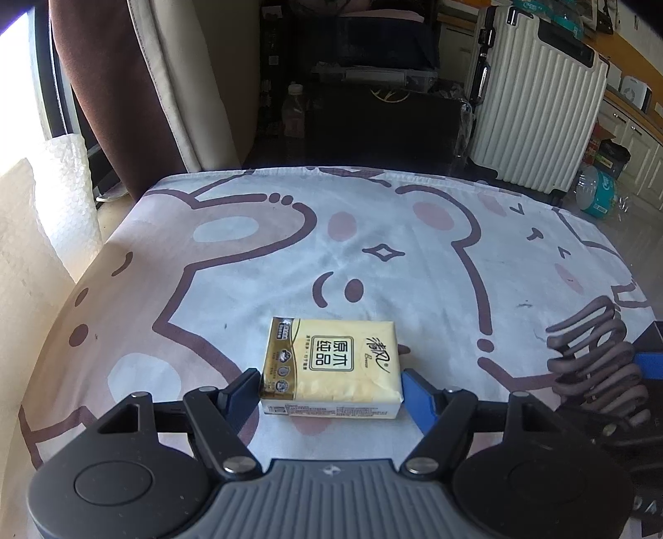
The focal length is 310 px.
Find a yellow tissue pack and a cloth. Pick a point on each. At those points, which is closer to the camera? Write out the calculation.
Yellow tissue pack: at (323, 367), depth ≈ 15.0 cm
Cloth: at (473, 268), depth ≈ 26.7 cm
Compare the depths: 15.0 < 26.7
Answer: yellow tissue pack
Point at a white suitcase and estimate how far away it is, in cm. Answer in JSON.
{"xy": [535, 86], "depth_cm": 47.8}
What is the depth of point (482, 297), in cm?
24.3
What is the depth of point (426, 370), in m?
0.196
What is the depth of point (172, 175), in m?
0.360
